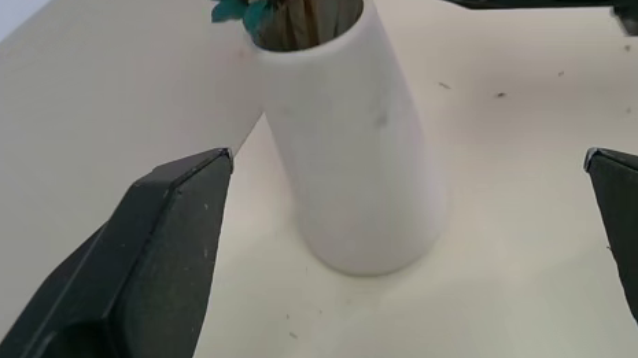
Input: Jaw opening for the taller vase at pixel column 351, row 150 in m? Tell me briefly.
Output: About 0.068 meters across.
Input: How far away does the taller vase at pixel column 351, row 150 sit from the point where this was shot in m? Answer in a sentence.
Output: It's about 0.235 meters away.
